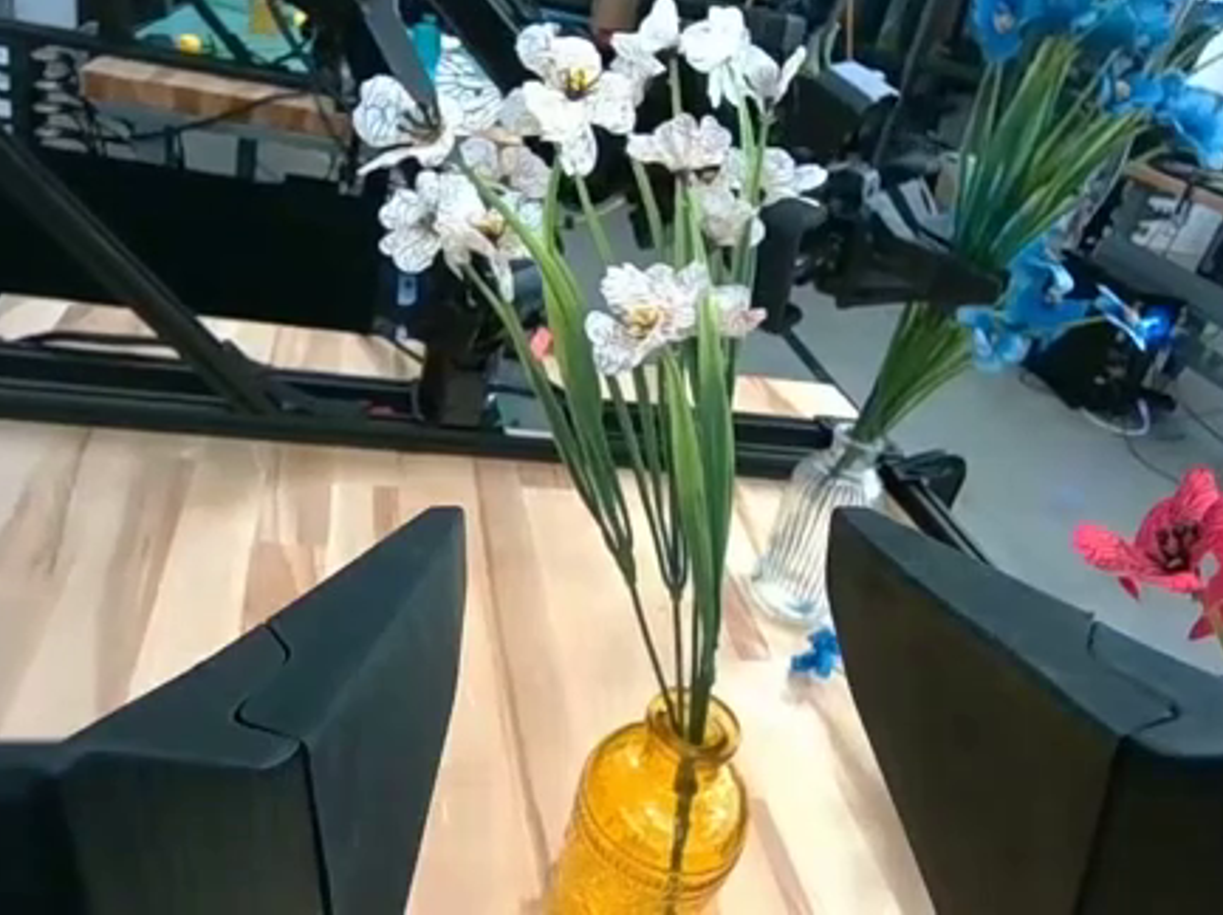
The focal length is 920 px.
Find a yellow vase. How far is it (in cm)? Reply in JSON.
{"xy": [634, 871], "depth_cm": 32.0}
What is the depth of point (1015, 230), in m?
0.425
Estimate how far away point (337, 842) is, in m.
0.062
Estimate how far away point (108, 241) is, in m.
0.562
